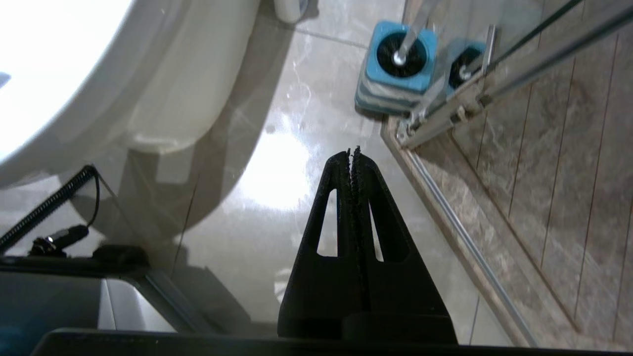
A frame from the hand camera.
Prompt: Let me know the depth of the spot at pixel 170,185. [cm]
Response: 63.2

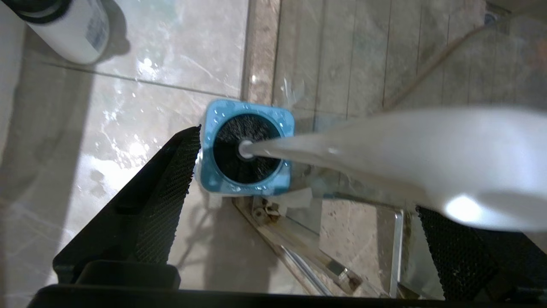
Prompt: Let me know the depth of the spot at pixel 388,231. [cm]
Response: 17.4

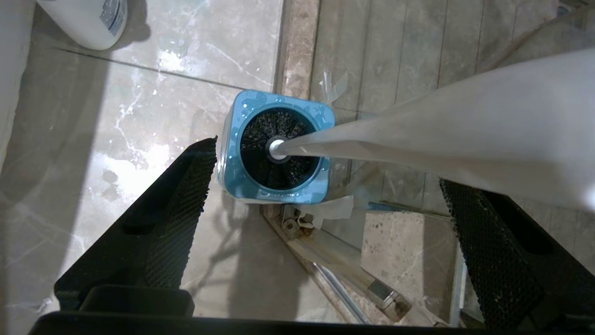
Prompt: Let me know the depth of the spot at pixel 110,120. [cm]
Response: 39.5

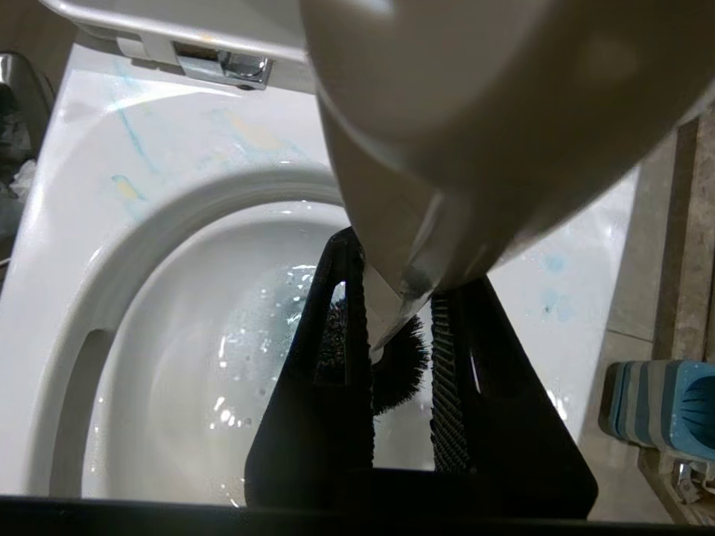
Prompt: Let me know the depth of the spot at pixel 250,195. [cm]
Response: 35.9

